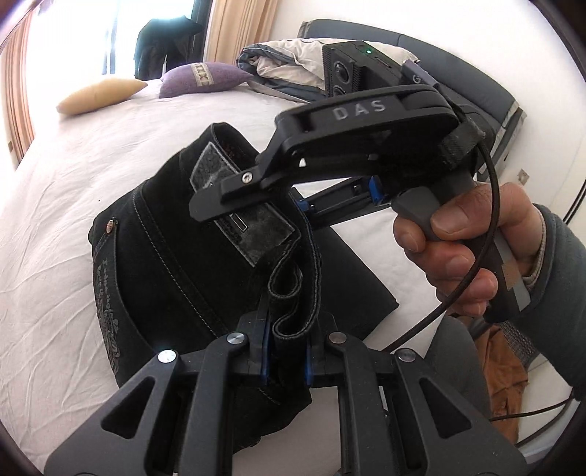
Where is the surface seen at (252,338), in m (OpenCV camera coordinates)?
(-0.014, 0.039, 0.081)

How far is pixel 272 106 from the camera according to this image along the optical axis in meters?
0.793

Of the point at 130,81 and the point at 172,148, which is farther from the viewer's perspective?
the point at 130,81

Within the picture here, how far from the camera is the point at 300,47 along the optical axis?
0.788 meters

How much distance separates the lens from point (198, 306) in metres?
0.137

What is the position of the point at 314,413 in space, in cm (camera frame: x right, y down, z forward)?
(2.9, 19.3, 19.1)

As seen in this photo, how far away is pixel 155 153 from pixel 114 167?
3.83 inches

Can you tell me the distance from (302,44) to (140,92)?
0.810m

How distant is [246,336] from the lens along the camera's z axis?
3.07 inches

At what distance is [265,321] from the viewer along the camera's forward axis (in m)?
0.091

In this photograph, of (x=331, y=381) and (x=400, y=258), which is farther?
(x=400, y=258)

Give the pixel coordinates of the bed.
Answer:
[73, 175]

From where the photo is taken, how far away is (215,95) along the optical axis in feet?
2.597

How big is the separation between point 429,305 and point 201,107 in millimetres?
851

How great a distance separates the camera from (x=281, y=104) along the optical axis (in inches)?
33.25

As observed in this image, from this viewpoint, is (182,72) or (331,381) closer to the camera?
(331,381)

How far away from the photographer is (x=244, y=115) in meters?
0.654

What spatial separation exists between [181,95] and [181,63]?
1373 millimetres
